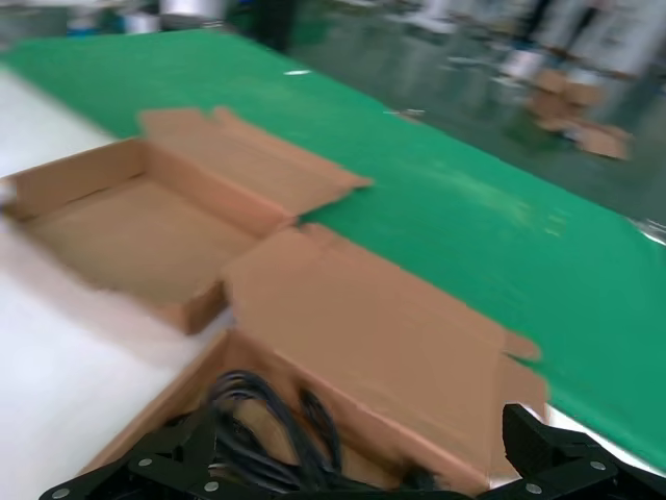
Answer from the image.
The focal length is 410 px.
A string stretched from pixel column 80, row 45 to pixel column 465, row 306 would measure eight hundred eighty-seven millimetres.
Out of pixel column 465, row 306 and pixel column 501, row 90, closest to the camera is pixel column 465, row 306.
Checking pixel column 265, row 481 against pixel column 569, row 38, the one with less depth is pixel column 265, row 481.
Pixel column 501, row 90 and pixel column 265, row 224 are four thousand one hundred twenty-nine millimetres apart.
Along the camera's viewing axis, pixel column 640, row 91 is five thousand two hundred seventy-four millimetres out.
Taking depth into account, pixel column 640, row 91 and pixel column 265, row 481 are six thousand eight hundred seventeen millimetres apart.
